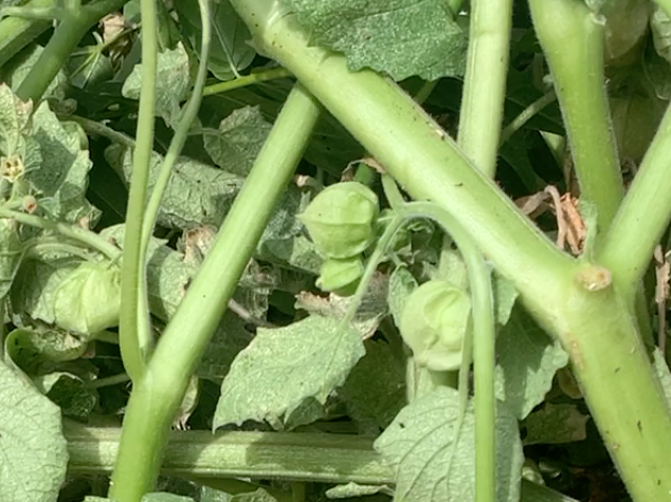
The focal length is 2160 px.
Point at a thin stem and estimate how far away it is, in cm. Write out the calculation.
Pixel: (207, 305)
Edge pixels: (113, 497), (305, 96)
Apparent size = √((305 - 113)² + (497 - 96)²) = 445 px
True size ≈ 12.4 cm
Distance = focal length · true size / apparent size = 2160 · 12.4 / 445 = 60.2 cm
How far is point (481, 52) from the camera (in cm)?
59.6
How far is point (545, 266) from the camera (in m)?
0.561
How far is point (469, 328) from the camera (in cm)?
56.1
